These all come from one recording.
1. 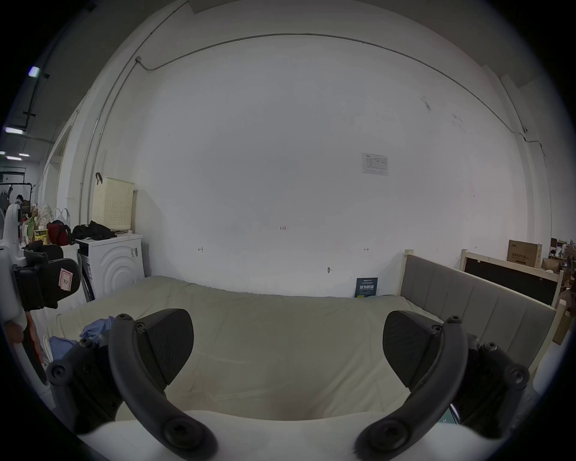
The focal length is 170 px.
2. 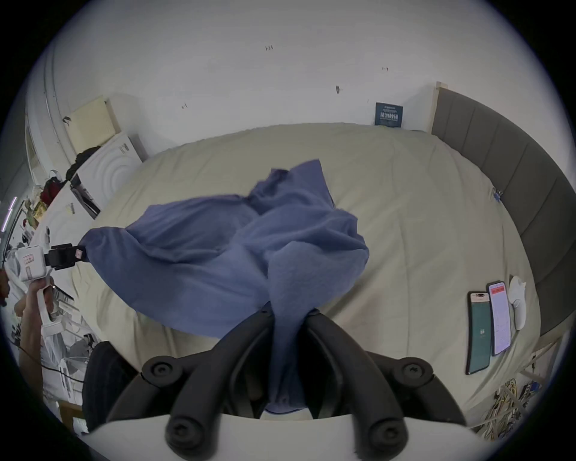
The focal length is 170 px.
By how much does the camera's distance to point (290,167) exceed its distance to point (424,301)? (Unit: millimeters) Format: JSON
{"answer_mm": 277}
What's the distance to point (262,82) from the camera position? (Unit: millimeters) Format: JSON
{"answer_mm": 708}
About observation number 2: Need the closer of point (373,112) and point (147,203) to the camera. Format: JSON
{"answer": "point (147,203)"}
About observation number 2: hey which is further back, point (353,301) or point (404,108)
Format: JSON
{"answer": "point (404,108)"}
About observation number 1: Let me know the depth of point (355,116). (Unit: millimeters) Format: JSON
{"answer_mm": 1095}
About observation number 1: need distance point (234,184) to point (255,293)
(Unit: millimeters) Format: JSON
{"answer_mm": 814}
